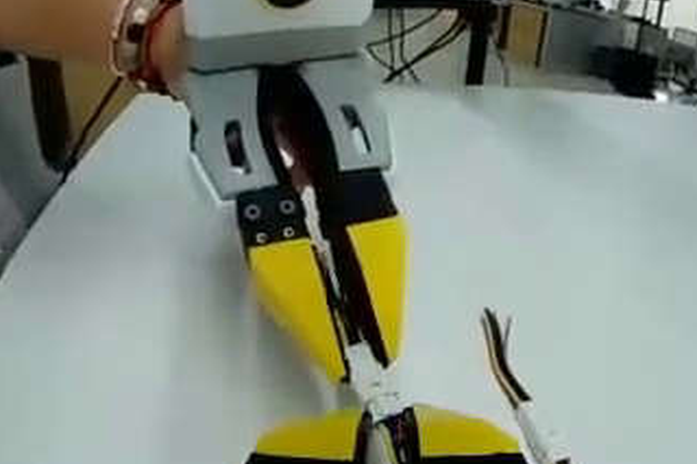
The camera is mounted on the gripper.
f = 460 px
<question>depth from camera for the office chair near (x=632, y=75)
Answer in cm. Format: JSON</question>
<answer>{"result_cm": 427.6}</answer>
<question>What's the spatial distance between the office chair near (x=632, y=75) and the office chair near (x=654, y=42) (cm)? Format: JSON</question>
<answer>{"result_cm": 73.1}</answer>
